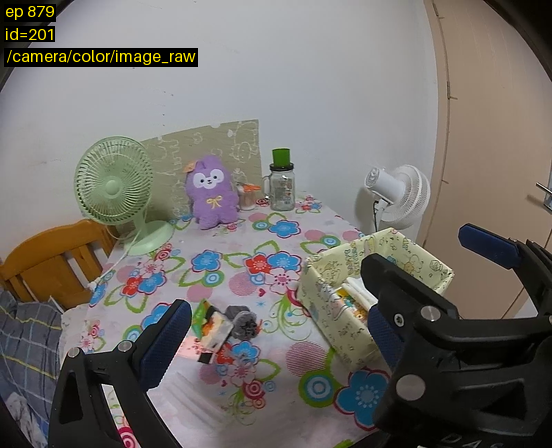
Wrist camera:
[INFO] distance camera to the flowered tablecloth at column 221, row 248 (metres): 0.50
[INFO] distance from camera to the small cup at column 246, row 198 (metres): 0.65
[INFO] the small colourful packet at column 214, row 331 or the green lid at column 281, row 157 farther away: green lid
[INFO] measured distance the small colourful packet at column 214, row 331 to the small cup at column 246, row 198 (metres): 0.46
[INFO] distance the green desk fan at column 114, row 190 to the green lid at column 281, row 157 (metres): 0.44
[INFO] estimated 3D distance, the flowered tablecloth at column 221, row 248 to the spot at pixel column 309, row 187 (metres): 0.46
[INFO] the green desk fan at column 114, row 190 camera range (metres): 0.35
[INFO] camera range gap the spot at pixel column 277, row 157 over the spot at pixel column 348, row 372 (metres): 0.33
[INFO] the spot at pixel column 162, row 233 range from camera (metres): 0.54
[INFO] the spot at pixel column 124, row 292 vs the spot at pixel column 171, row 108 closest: spot at pixel column 124, row 292
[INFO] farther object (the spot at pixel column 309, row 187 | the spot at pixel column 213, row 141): spot at pixel column 309, row 187
